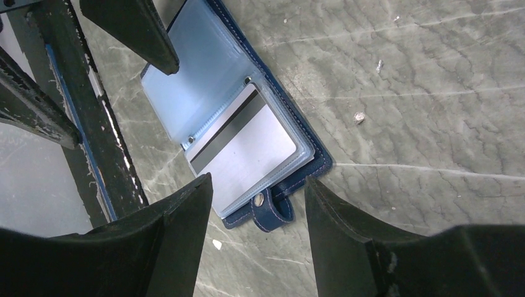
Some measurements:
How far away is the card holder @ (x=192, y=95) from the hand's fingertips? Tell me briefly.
9.1 cm from the fingertips.
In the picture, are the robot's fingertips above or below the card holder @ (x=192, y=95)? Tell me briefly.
In the picture, the robot's fingertips are below the card holder @ (x=192, y=95).
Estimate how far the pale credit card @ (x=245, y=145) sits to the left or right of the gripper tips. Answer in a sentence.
That's 0.9 cm to the left.
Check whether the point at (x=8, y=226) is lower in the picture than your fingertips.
Yes.
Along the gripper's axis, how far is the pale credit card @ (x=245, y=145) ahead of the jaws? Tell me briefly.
3.6 cm more.
